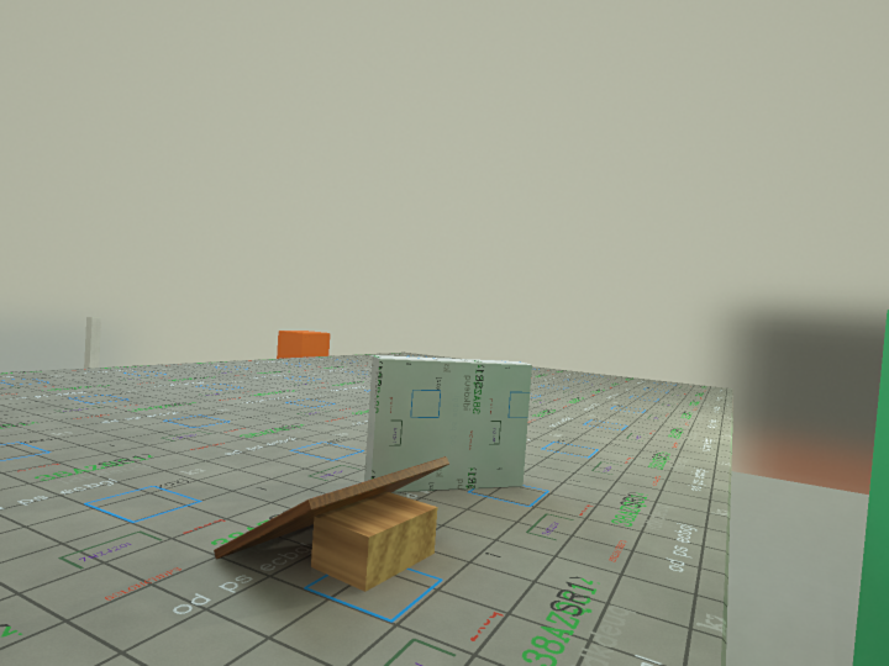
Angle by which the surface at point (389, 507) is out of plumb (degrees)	90
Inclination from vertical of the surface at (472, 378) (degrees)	0
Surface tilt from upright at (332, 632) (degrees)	90
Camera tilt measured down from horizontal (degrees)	2
